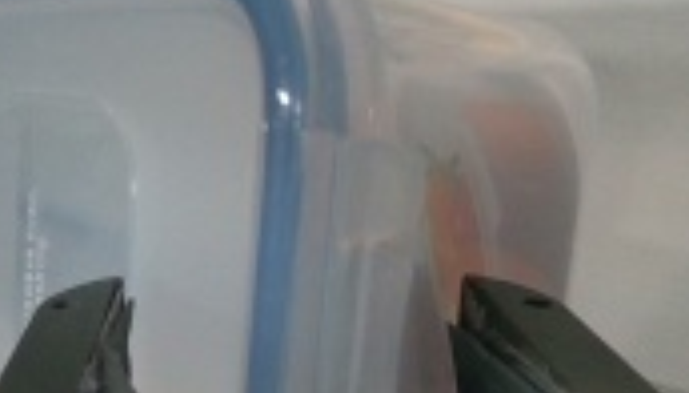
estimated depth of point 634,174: 184 mm
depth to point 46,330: 81 mm
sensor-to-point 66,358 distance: 76 mm
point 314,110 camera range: 80 mm
